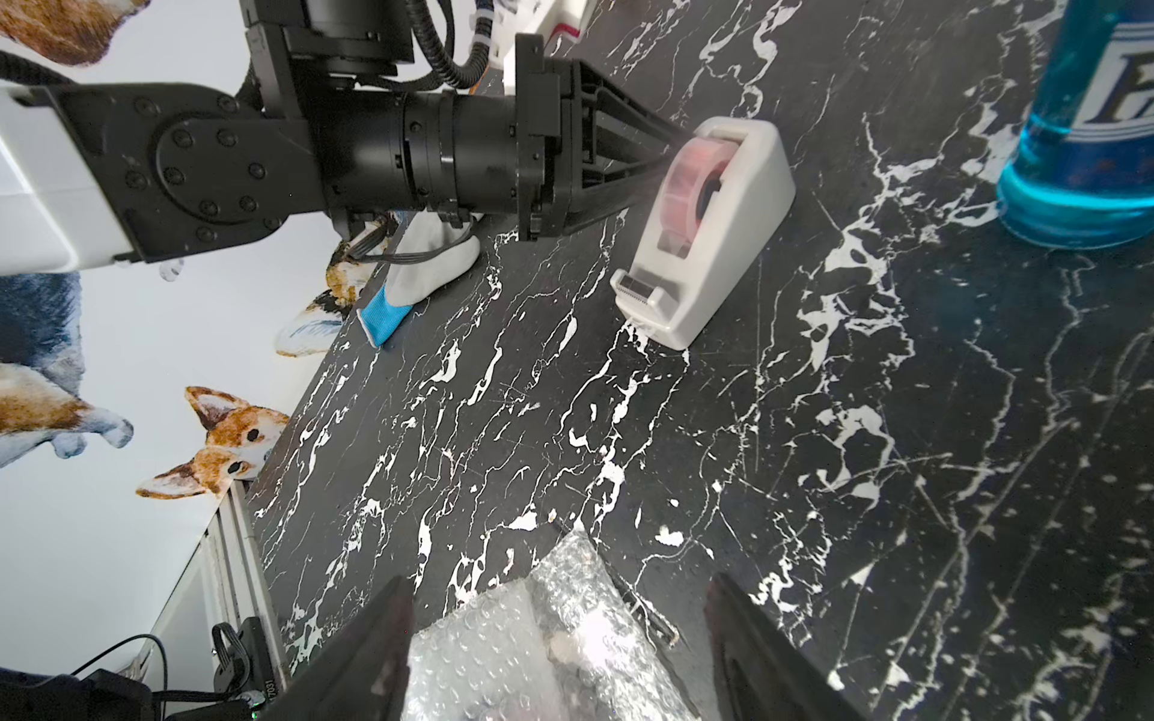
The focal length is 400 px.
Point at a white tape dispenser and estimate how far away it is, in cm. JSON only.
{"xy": [723, 203], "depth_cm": 20.0}
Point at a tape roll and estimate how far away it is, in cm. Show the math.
Pixel: (703, 158)
Endpoints: (668, 172), (712, 192)
Span in the image = sqrt((712 - 668)**2 + (192 - 172)**2) = 48 px
Actual span ~ 2.5 cm
Depth = focal length * actual span / span in the image = 400 * 2.5 / 48 = 20.8 cm
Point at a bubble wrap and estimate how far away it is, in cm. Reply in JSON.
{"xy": [543, 652], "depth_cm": 22.5}
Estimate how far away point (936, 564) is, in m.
0.160
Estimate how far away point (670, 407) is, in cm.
24.2
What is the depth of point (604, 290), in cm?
29.9
